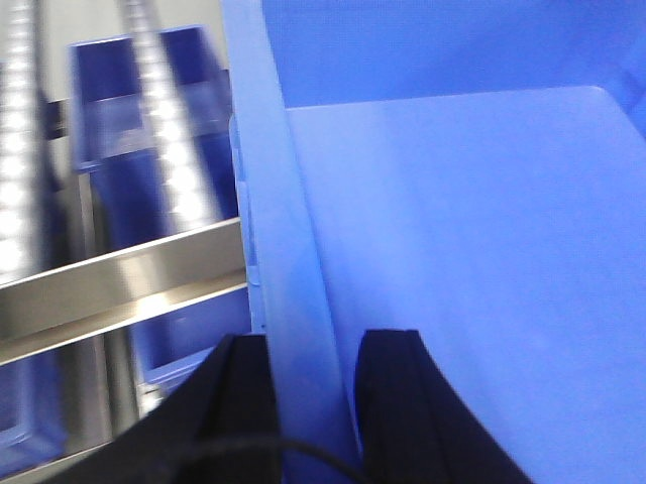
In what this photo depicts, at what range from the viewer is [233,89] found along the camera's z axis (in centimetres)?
17.5

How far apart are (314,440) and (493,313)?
20.7 cm

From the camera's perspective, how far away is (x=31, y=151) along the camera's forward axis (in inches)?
19.01

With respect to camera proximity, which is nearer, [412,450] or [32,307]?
[412,450]

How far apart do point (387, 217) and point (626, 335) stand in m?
0.159

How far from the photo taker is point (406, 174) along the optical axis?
1.150 feet

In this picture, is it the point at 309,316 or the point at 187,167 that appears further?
the point at 187,167

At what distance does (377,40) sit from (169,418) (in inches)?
13.00

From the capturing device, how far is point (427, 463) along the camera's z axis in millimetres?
70

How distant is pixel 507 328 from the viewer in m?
0.288

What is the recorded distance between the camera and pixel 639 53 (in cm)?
37.2

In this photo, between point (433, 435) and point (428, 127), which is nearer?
point (433, 435)

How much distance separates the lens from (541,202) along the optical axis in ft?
1.159

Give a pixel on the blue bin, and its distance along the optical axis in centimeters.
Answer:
(454, 253), 31.8 centimeters

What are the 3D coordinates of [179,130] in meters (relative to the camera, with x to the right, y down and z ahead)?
(-0.130, -0.088, 0.493)

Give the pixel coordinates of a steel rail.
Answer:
(122, 277)

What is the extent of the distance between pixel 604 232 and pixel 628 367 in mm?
95

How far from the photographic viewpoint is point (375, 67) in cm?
36.5

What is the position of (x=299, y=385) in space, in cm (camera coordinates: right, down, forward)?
(-0.3, 3.7, 11.1)
